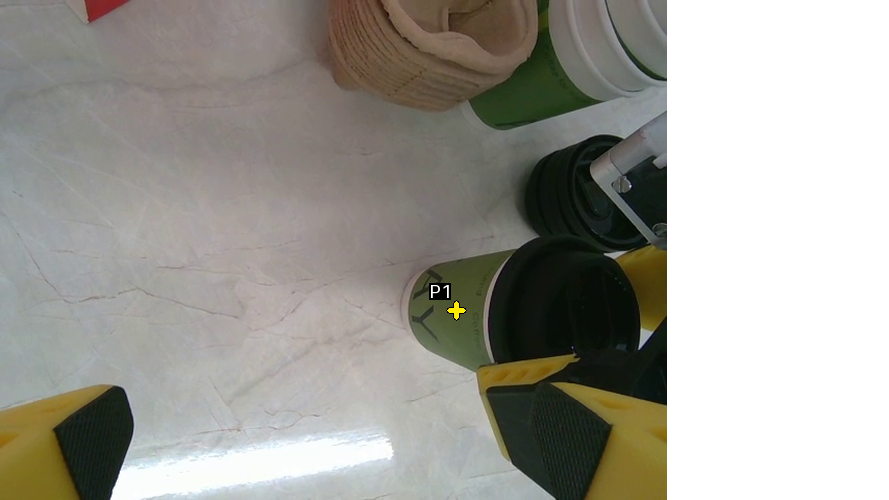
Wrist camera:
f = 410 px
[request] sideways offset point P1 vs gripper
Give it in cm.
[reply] 7.1 to the right
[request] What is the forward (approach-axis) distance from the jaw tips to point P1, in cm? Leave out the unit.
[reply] 11.9
